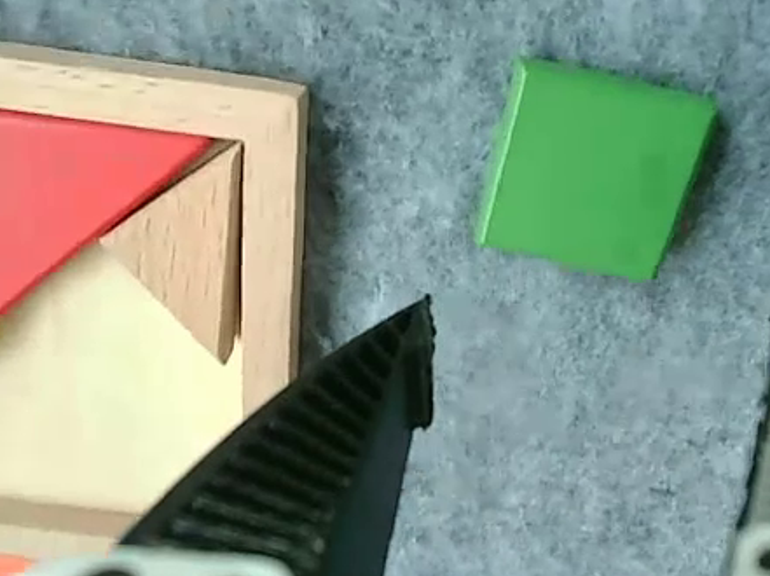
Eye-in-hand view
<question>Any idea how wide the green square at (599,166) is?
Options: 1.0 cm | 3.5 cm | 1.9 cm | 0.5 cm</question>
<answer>3.5 cm</answer>
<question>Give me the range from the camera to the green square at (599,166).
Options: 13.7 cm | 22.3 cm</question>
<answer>13.7 cm</answer>
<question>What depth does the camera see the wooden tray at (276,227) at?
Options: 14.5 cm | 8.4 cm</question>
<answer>14.5 cm</answer>
